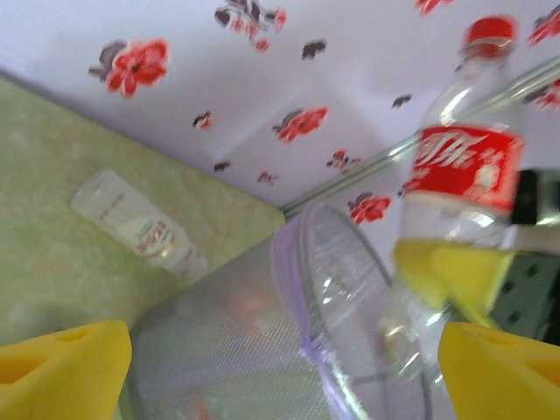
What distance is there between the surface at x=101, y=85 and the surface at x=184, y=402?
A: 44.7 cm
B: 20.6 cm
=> A
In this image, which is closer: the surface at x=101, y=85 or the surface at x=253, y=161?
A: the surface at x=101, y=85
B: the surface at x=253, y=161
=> A
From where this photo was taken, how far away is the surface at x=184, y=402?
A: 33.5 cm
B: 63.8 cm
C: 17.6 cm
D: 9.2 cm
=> A
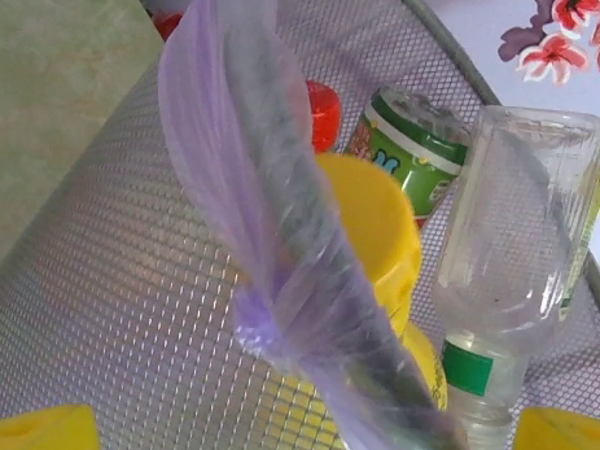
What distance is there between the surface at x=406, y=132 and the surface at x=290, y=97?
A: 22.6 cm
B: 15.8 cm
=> B
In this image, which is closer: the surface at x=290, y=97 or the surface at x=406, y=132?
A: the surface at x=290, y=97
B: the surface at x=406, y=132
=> A
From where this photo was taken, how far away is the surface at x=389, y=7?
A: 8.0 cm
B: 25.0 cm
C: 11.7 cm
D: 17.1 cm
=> B
